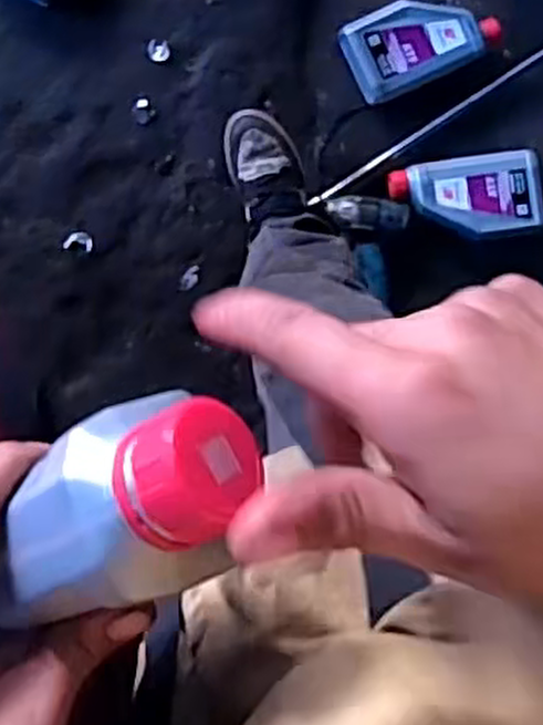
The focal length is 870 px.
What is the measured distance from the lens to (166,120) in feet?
4.468

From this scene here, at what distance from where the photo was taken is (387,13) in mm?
1280

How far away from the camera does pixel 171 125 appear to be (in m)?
1.359

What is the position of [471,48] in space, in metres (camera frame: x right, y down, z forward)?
(0.310, -0.491, 1.312)

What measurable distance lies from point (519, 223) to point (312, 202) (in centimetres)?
32.6

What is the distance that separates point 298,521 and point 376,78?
1187 millimetres

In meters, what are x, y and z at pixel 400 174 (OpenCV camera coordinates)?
(0.202, -0.300, 1.351)

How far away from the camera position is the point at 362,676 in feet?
0.999

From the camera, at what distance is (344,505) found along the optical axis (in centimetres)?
23.5

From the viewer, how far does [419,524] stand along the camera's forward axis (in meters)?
0.239

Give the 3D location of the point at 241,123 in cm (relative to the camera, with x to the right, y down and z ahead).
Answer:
(-4.5, -36.0, 126.0)

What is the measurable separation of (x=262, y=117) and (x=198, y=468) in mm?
1077

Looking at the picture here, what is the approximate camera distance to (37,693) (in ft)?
0.966

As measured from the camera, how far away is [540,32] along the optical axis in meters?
1.347

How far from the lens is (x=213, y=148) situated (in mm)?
1358
